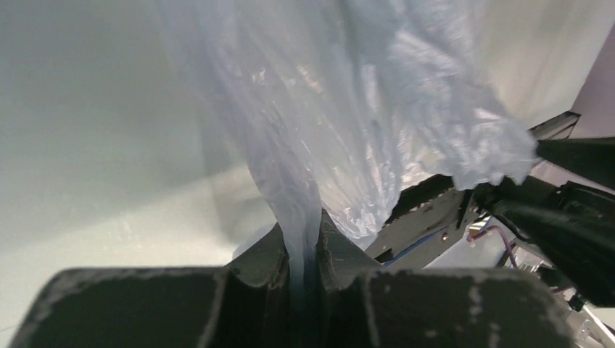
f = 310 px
farthest of the surface at 574,151 and the surface at 56,209 = surface at 574,151
farthest of the surface at 251,23 and the surface at 275,124 = surface at 275,124
viewer distance to the surface at 186,156 (centimeters) = 14
the surface at 159,250 depth estimate (centimeters) = 16
distance camera to the surface at 150,205 (centimeters) = 14
Euclidean the surface at 186,156–the surface at 159,250 (centimeters) = 5
